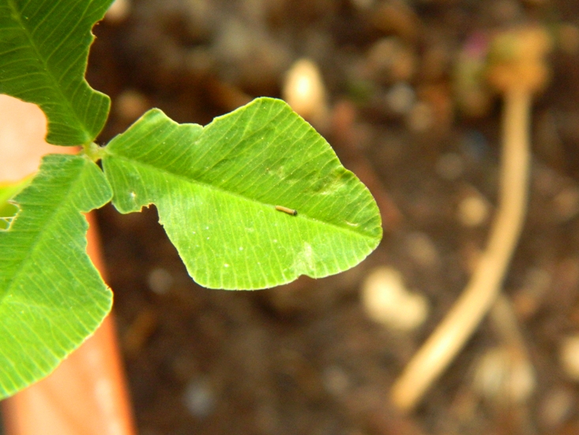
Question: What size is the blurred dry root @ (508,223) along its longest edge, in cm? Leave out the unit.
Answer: 4.6

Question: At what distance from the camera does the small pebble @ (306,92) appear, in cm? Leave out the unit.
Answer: 9.1

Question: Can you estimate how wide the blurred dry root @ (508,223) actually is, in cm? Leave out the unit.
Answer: 0.3

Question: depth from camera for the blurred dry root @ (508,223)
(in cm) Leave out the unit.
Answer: 9.8

